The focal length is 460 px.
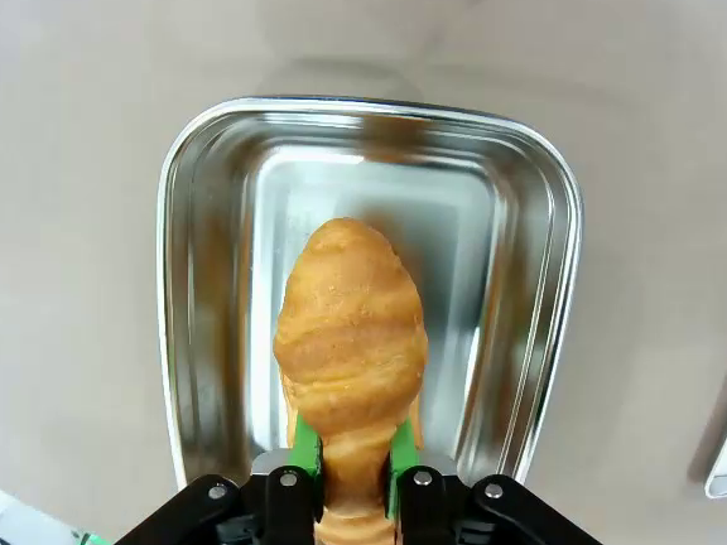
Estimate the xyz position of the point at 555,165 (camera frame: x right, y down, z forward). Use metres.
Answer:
(0.052, -0.029, 0.114)

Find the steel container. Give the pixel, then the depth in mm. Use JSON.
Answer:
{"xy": [181, 341], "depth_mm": 152}

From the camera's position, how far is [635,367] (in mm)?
186

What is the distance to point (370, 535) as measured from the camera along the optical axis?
12.2 cm

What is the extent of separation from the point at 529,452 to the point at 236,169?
0.147 m

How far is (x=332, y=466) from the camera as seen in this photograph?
11.4 centimetres

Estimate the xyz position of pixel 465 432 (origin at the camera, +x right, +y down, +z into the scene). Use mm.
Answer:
(46, 72, 193)

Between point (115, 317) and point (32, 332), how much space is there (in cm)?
7.1

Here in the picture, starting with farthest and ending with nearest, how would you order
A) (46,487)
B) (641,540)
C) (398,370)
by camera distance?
(46,487) → (641,540) → (398,370)

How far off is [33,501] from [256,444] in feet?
0.807

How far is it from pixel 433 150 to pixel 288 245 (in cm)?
6.8

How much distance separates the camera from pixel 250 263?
183 millimetres

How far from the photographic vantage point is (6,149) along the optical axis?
18.7 centimetres

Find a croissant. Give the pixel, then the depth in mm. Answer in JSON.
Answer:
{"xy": [348, 341], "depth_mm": 116}

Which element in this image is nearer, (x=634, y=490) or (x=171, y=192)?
(x=171, y=192)

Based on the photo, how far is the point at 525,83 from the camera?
0.523ft

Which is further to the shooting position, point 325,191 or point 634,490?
point 634,490

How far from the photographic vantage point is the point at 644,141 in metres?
0.159

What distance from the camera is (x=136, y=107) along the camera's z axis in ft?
0.578
